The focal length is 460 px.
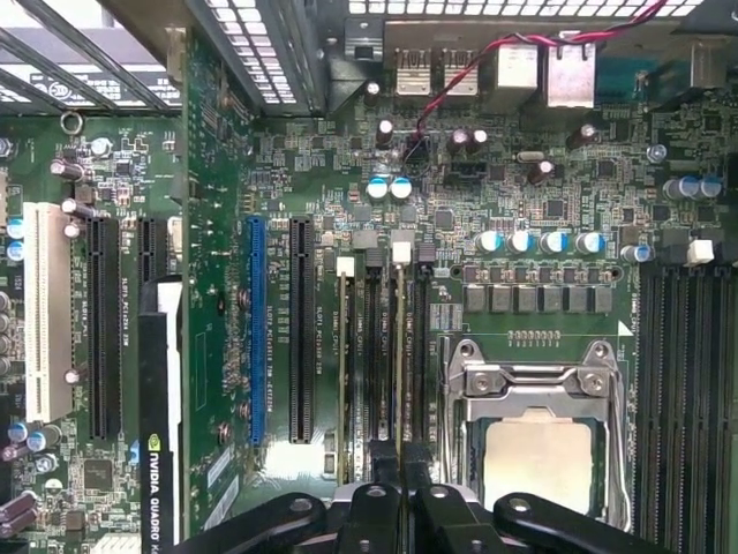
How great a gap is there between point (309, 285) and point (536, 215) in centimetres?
9.7

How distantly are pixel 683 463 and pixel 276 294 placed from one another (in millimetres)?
184

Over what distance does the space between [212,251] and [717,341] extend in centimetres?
20.0

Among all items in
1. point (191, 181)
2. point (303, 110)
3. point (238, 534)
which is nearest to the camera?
point (238, 534)

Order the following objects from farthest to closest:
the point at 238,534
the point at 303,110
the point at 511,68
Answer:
the point at 303,110
the point at 511,68
the point at 238,534

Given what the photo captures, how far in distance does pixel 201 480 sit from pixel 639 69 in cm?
21.2

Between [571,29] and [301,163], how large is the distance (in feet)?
0.356

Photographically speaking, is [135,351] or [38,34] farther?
[135,351]

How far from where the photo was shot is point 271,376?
190 mm

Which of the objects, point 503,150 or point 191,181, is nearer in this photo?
point 191,181

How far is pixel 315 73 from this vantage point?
0.158 m

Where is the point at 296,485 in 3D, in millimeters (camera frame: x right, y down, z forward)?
(-29, 83, 187)

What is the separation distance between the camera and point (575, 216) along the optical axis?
0.187 metres

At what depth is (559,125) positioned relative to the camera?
0.580 ft

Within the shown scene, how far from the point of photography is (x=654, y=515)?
0.619 ft

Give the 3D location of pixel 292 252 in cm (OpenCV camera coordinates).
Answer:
(-2.9, -1.2, 18.1)

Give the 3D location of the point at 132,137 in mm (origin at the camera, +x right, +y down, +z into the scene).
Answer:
(-97, -60, 187)

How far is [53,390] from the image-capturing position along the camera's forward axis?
177 millimetres

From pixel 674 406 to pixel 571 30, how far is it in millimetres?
153

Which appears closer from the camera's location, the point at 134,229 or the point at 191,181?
the point at 191,181

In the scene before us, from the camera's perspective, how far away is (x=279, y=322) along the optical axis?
0.189 meters

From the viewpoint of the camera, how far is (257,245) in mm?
180

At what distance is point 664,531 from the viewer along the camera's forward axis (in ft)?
0.618
